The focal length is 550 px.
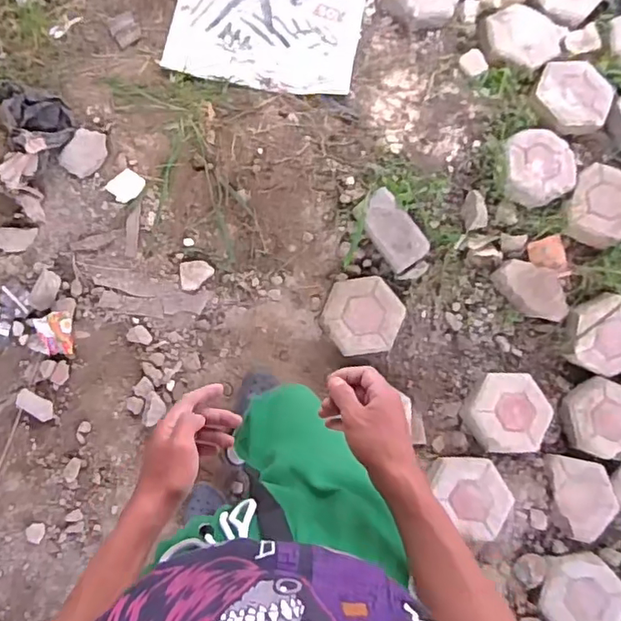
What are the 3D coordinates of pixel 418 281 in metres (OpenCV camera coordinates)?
(0.263, -0.072, 1.545)

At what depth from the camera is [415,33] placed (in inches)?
66.04

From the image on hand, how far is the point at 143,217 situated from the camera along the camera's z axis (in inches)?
57.13

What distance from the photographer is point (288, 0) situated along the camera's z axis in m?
1.623

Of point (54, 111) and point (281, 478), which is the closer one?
point (281, 478)

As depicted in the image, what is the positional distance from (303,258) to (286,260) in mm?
47

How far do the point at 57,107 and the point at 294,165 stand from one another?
2.134ft

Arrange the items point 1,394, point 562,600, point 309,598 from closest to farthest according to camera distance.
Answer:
point 309,598 < point 1,394 < point 562,600

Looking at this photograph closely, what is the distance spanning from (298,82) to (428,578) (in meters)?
1.407

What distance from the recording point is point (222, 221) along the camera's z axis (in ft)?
4.914

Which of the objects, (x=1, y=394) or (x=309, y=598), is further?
(x=1, y=394)

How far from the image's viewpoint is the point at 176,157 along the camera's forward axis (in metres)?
1.461

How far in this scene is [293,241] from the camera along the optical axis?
152.5cm

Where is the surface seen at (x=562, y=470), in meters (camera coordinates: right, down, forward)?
(0.607, 0.409, 1.517)

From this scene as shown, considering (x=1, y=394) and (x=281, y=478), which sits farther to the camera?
(x=1, y=394)

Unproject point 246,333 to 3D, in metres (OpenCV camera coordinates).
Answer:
(-0.189, 0.064, 1.506)

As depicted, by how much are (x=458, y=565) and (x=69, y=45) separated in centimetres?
157.9

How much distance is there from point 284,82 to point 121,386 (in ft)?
3.107

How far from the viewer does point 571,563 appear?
1.477 m

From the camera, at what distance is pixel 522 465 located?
153.2cm

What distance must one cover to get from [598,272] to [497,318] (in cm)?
26.7

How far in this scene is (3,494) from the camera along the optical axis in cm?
125.4

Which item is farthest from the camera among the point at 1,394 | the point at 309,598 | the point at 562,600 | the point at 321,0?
the point at 321,0
